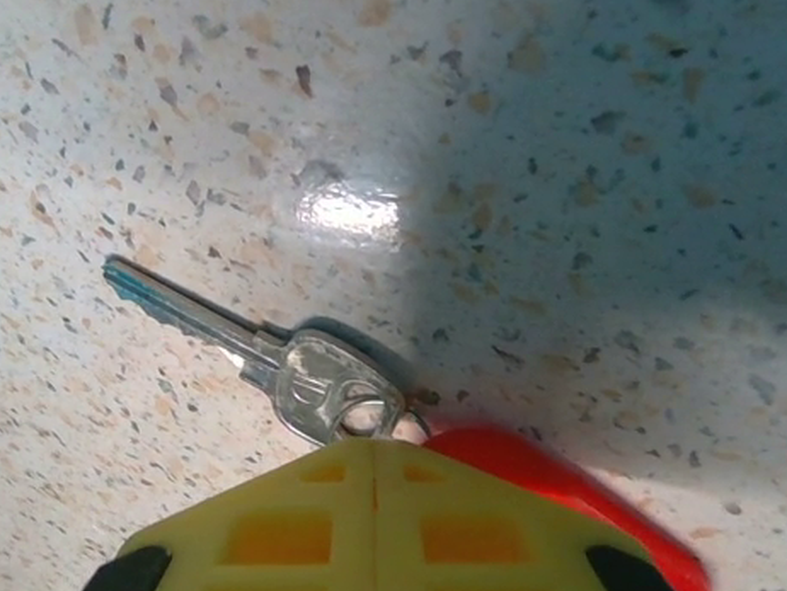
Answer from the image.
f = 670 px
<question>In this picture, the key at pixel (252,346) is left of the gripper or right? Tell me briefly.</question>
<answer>Left, judging by the image.</answer>
